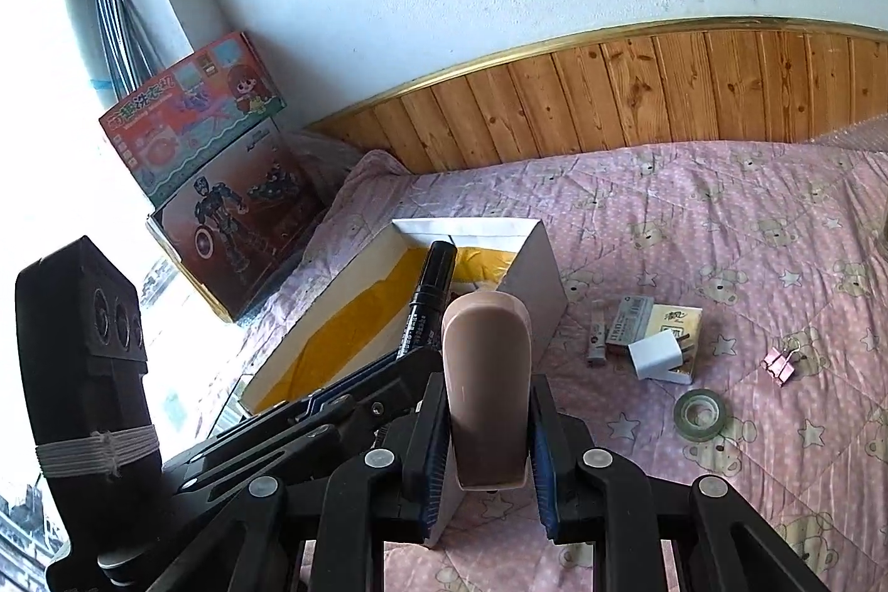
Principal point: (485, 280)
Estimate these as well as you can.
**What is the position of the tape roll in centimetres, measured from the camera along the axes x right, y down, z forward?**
(19.1, 11.2, 28.6)

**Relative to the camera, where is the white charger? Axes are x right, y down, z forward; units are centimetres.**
(14.5, 6.0, 30.1)

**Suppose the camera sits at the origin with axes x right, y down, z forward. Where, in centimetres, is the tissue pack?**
(17.6, 4.1, 33.3)

